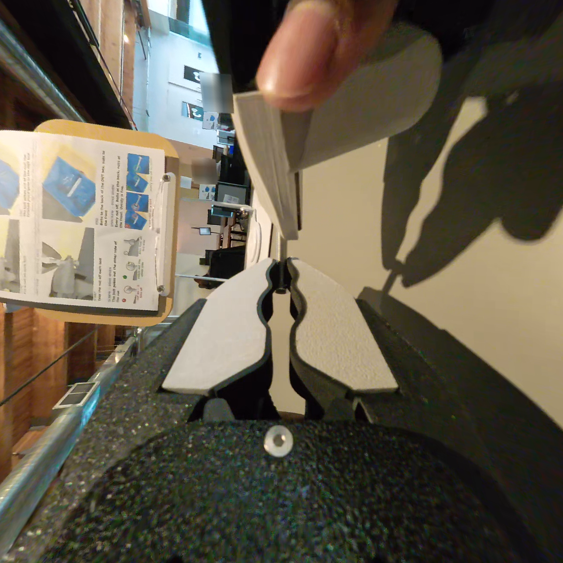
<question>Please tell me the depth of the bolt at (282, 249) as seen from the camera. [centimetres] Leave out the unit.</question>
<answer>11.9</answer>
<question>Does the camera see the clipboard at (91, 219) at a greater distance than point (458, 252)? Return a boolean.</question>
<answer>true</answer>
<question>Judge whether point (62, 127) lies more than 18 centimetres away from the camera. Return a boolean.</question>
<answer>true</answer>
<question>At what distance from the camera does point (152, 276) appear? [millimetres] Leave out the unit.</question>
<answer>425</answer>
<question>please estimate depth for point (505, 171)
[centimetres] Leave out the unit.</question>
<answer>9.0</answer>
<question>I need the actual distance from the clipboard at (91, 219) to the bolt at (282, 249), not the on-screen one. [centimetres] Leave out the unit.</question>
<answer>44.0</answer>
